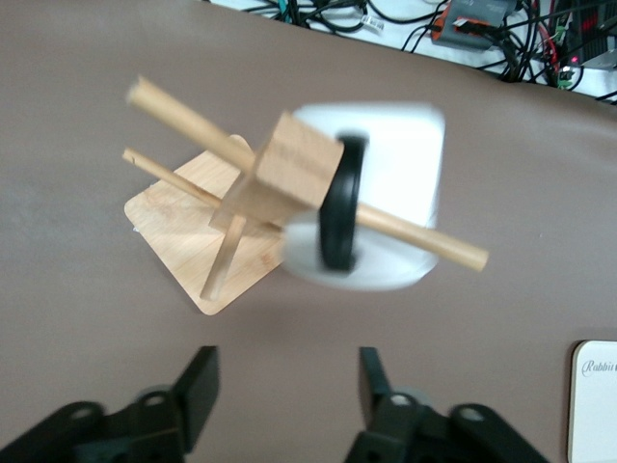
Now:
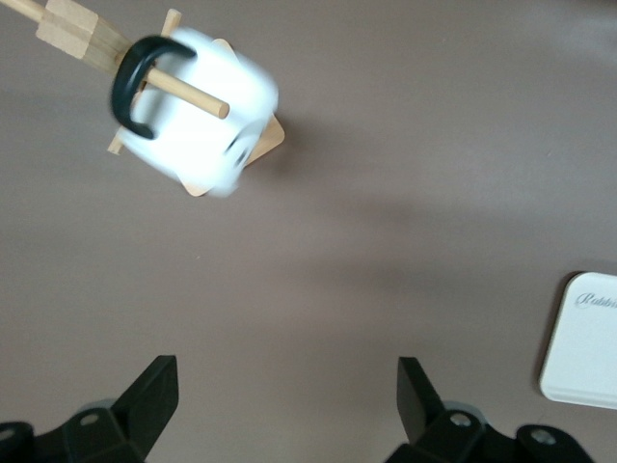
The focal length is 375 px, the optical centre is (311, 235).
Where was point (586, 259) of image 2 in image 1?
[583, 327]
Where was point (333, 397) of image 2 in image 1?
out of view
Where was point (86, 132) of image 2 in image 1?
[61, 242]
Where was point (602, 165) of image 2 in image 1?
[580, 240]
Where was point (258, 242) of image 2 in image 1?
[285, 356]
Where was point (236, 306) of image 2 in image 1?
[262, 440]
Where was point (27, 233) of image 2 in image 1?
out of view
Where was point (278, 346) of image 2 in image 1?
out of view
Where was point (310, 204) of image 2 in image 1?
[340, 304]
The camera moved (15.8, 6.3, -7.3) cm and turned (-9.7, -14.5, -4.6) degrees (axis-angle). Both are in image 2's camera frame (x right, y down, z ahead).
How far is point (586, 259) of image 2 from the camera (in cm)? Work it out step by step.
In image 1: (583, 327)
Lens distortion: small
With the camera's turn undone = (583, 327) rotated by (9.7, 14.5, 4.6) degrees = (741, 307)
Shift in x = 741 − 586 = 155 px
Pixels from centre = 741 − 311 = 430 px
Depth = (focal length × move right − pixels from centre × move ahead) ÷ shift = (375 × 15.8 − 430 × (-7.3)) ÷ 155 = (5925 − (-3139)) ÷ 155 = 9064 ÷ 155 = 58.5 cm
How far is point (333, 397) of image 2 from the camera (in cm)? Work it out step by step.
In image 1: out of view, so can't triangulate
Depth by eye ≈ 60.1 cm
